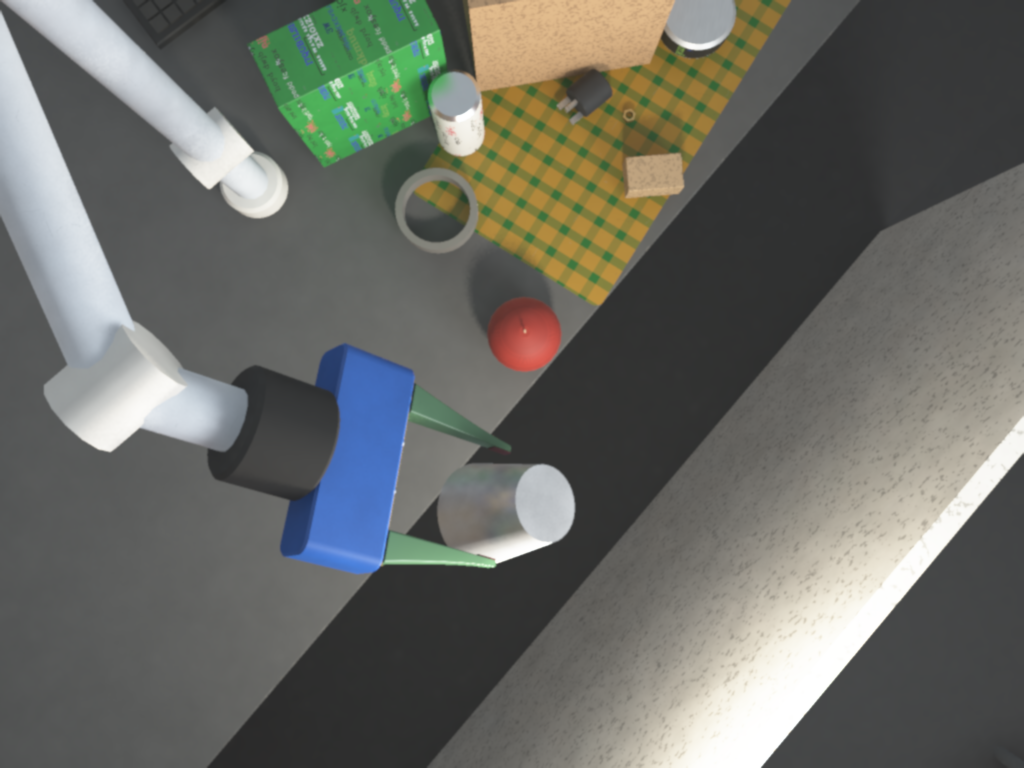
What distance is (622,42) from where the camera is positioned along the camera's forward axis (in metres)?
0.983

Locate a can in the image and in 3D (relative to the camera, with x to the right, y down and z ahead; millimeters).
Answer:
[457,112], at (-55, -272, 924)

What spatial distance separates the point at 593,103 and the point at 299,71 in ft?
1.113

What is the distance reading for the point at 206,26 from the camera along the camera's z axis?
1062 mm

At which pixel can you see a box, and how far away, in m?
(652, 175), 1.023 m

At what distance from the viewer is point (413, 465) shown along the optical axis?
3.443 feet

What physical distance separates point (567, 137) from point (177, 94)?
0.452m

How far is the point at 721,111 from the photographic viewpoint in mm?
1060

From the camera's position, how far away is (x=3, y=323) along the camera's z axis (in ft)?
3.455

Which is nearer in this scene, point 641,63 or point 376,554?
point 376,554

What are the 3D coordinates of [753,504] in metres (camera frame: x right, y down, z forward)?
(0.342, 0.170, 1.307)

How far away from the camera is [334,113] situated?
3.023ft

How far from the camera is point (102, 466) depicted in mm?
1049

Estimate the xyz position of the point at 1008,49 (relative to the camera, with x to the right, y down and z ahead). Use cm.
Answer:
(104.7, -70.6, 194.9)

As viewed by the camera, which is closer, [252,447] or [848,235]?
[252,447]

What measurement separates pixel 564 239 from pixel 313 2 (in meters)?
0.398

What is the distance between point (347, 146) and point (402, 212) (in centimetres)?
9.5

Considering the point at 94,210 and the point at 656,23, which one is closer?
the point at 656,23

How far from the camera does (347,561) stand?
1.917ft
